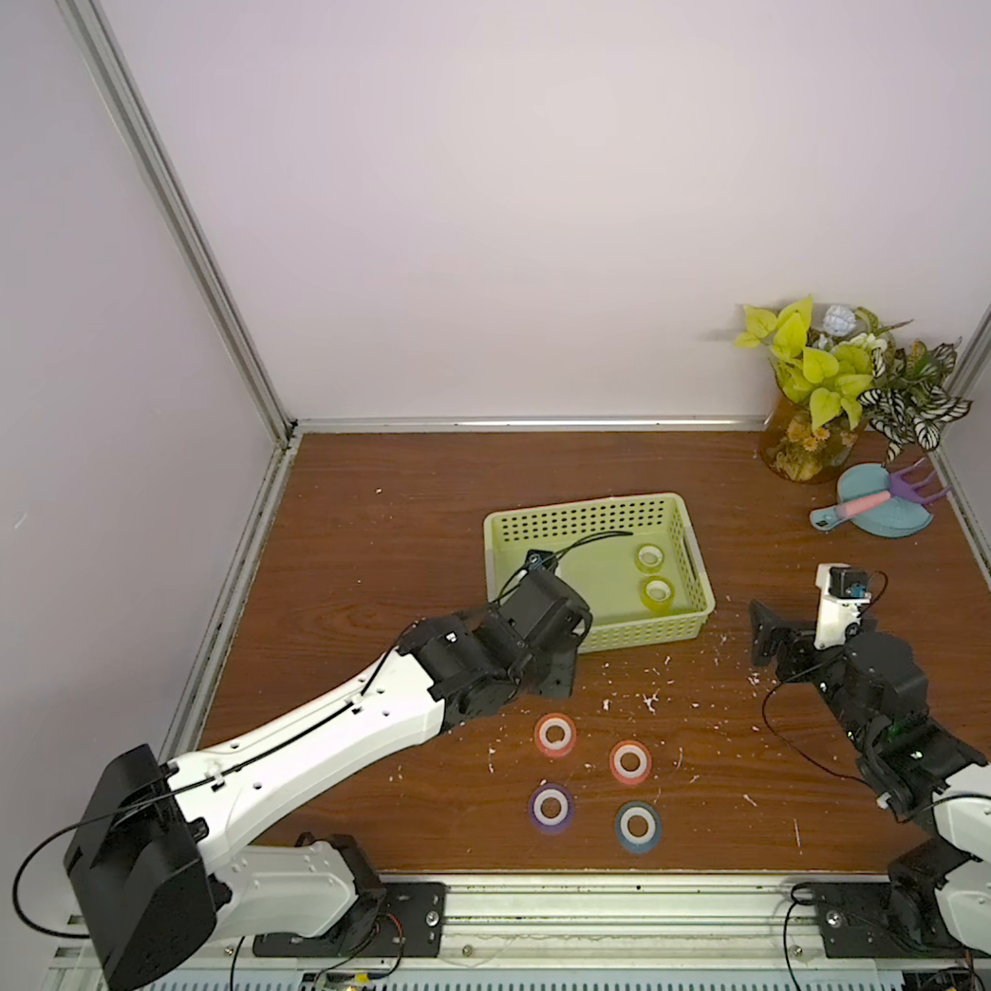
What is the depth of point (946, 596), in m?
1.02
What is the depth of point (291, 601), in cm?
98.9
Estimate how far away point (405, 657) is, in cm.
53.9
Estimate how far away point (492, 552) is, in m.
0.97
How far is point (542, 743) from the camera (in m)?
0.87
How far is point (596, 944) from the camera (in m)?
0.74
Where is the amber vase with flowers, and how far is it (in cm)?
(801, 450), 110.4 cm
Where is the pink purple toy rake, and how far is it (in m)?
(899, 489), 1.133 m
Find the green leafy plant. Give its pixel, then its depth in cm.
(896, 394), 91.3 cm
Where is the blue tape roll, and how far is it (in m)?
(638, 823), 0.812 m
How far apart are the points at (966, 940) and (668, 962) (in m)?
0.29
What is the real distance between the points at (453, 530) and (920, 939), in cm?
77.8
